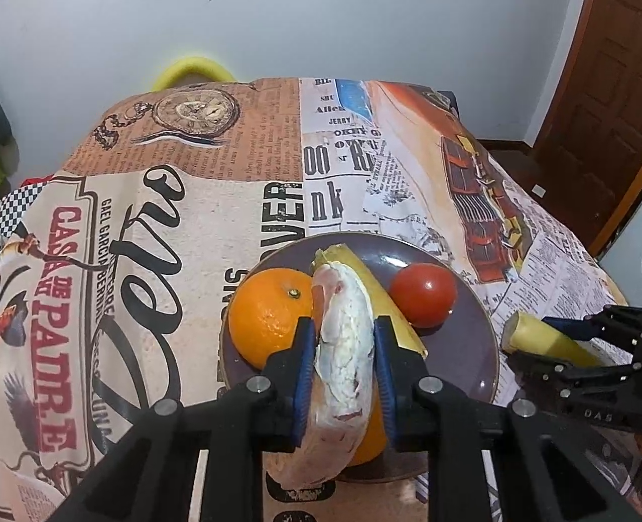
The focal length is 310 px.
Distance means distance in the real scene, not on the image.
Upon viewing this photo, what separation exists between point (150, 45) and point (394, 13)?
3.199ft

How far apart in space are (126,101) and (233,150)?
9.77 inches

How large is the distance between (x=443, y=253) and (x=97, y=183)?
15.11 inches

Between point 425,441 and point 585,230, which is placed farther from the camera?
point 585,230

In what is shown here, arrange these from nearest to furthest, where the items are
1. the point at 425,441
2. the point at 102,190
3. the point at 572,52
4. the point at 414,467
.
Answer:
the point at 425,441
the point at 414,467
the point at 102,190
the point at 572,52

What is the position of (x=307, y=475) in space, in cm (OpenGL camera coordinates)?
(-0.7, -8.1, -9.6)

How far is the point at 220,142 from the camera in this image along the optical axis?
0.354 meters

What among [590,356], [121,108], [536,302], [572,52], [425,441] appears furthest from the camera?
[572,52]

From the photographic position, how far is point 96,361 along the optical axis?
6.71 inches

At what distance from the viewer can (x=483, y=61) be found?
4.000 feet

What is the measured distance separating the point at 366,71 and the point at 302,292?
129.9 centimetres

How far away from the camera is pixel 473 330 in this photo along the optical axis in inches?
8.30

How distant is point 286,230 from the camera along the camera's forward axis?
0.284 meters

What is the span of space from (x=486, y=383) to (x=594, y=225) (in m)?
1.980

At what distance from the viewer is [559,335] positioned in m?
0.191

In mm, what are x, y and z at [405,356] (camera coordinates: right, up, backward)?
(27, -31, -95)

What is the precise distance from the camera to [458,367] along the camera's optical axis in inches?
7.73

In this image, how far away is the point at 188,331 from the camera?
20.7 centimetres

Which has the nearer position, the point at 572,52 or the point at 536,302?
the point at 536,302

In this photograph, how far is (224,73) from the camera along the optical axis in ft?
3.175

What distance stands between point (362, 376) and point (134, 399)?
0.544ft

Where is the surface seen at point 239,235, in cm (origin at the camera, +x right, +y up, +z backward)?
(-7.5, 2.3, -27.6)

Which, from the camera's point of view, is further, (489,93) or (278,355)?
(489,93)
